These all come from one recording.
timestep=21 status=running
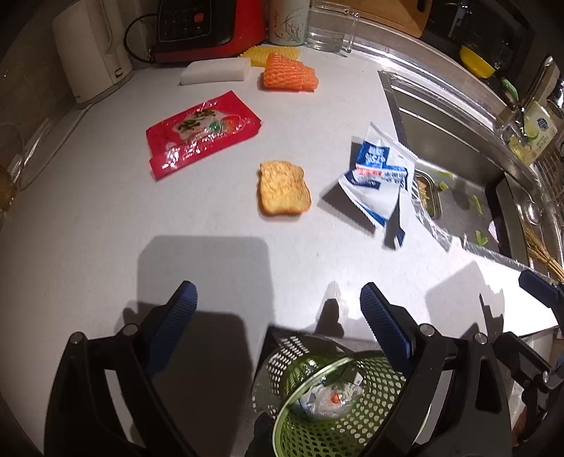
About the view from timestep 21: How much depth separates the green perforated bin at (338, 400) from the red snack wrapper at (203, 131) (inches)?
3.6
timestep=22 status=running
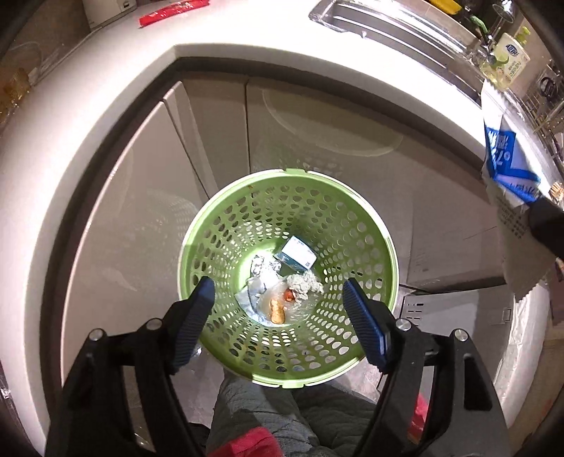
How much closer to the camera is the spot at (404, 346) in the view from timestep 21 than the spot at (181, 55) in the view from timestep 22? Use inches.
3.3
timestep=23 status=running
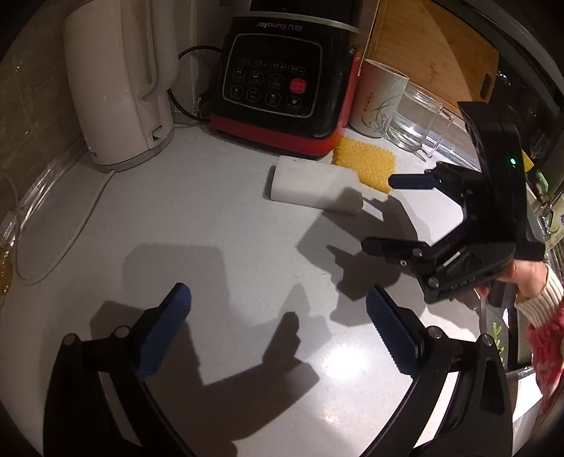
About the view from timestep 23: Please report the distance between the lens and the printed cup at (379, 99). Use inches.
11.3
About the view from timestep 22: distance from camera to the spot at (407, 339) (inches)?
2.4
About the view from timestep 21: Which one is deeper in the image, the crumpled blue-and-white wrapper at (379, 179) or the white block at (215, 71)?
white block
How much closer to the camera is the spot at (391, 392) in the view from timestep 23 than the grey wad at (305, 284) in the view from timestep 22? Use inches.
11.4
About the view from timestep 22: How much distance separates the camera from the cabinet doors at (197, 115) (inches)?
9.9
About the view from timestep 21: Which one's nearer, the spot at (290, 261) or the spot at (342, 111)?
spot at (290, 261)
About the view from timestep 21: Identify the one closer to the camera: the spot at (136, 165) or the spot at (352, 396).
spot at (352, 396)
